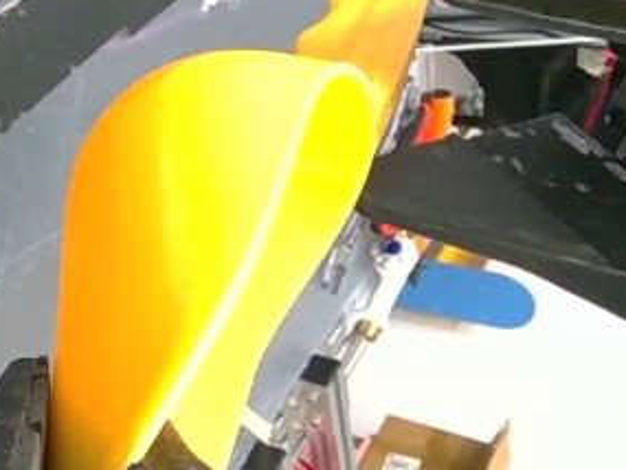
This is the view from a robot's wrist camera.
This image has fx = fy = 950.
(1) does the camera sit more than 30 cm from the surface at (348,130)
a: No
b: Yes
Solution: a
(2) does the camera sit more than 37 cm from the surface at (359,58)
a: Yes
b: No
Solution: b
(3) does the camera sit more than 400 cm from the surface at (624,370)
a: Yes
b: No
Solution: b
